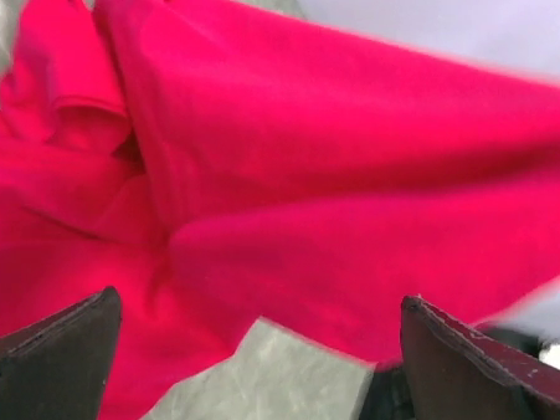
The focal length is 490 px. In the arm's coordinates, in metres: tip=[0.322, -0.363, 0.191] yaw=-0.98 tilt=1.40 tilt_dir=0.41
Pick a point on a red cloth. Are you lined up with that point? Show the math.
Red cloth: pixel (311, 175)
Going straight down, the gripper lands at: (32, 371)
Offset right in the picture ≈ 0.036 m
Offset up in the picture ≈ 0.068 m
Picture right, in the arm's axes = (cos(yaw), sin(yaw)) = (cos(-0.98), sin(-0.98)) = (0.557, -0.830)
Picture up, in the arm's axes = (-sin(yaw), cos(yaw)) = (0.830, 0.557)
Move = offset right × picture right + offset up × picture up = 0.036 × (0.557, -0.830) + 0.068 × (0.830, 0.557) = (0.076, 0.008) m
New position = tip + move = (0.322, -0.363) + (0.076, 0.008) = (0.398, -0.355) m
Distance to move = √(0.076² + 0.008²) = 0.076 m
Lined up (within 0.02 m)? 0.076 ≥ 0.02, so no
